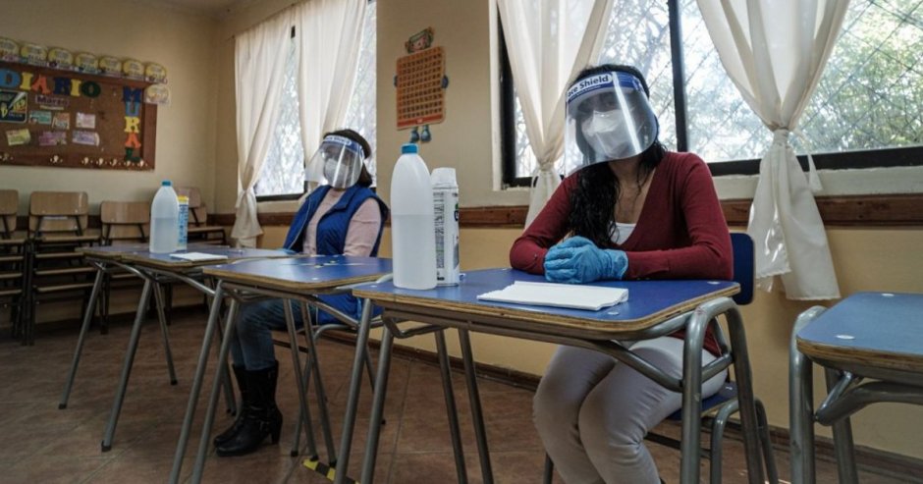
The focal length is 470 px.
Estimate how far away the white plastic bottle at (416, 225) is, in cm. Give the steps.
Opposite edges: (409, 143), (414, 290)
Real size ≈ 26.0 cm
Apparent size = sqrt((414 - 409)^2 + (290 - 143)^2) = 147 px
Distance from the camera = focal length * real size / apparent size = 470 * 26.0 / 147 = 83.1 cm
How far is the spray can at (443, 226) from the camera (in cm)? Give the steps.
Opposite edges: (443, 166), (450, 285)
Real size ≈ 21.1 cm
Apparent size = sqrt((450 - 443)^2 + (285 - 166)^2) = 119 px
Distance from the camera = focal length * real size / apparent size = 470 * 21.1 / 119 = 83.3 cm
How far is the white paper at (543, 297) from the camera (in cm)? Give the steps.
Opposite edges: (484, 293), (625, 301)
Real size ≈ 20.6 cm
Apparent size = sqrt((625 - 484)^2 + (301 - 293)^2) = 141 px
Distance from the camera = focal length * real size / apparent size = 470 * 20.6 / 141 = 68.7 cm
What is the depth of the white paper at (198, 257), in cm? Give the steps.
Opposite edges: (170, 256), (227, 256)
Real size ≈ 19.8 cm
Apparent size = 227 - 170 = 57 px
Distance from the camera = focal length * real size / apparent size = 470 * 19.8 / 57 = 163.3 cm
